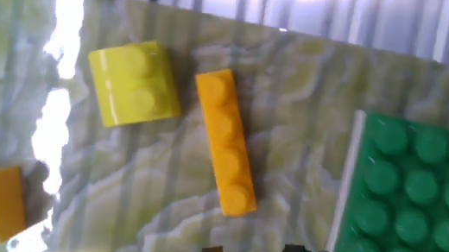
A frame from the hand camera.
Width-wise, the yellow-orange brick at x=214, y=82 comes in at 31 millimetres.
From one end to the other, the yellow-orange brick at x=214, y=82 is roughly 123 millimetres.
The camera sees the green studded baseplate at a depth of 312 millimetres.
